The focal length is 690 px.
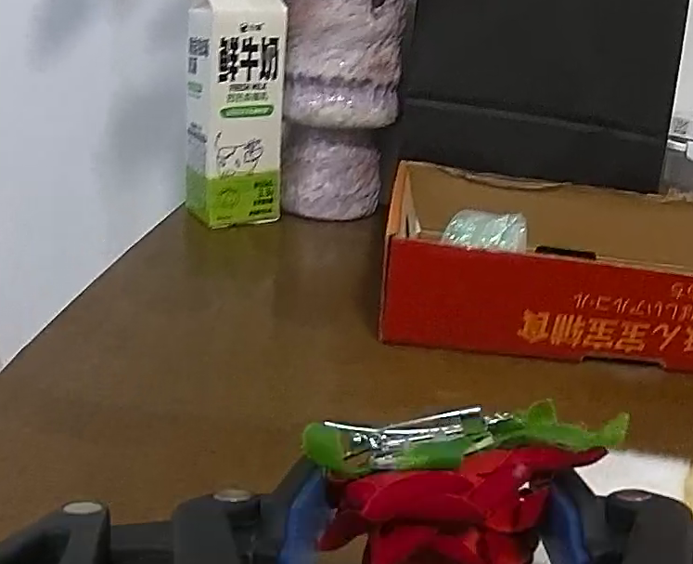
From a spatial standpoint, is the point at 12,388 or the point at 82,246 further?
the point at 82,246

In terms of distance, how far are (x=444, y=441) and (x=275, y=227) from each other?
532 millimetres

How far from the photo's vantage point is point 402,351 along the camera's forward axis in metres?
0.437

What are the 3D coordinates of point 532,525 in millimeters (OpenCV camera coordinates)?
(35, 47, 124)

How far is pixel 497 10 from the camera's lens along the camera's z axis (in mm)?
594

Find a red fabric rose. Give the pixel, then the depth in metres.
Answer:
(440, 555), 0.123 metres

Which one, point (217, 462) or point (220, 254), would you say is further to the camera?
point (220, 254)

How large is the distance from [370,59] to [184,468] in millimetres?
431

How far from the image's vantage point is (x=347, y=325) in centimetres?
46.9

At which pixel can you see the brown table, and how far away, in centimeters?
(180,346), 42.6 centimeters

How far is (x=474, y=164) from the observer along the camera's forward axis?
641 millimetres

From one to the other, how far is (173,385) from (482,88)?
1.322ft

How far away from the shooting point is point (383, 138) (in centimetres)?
67.1

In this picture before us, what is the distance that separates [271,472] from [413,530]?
205 mm

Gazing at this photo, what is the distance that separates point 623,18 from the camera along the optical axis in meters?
0.572

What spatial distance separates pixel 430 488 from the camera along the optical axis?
120 millimetres

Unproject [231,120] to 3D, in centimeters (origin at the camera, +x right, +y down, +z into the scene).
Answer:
(-10.5, -14.4, 60.7)

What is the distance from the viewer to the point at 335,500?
0.130 meters

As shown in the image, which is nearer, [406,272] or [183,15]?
[406,272]
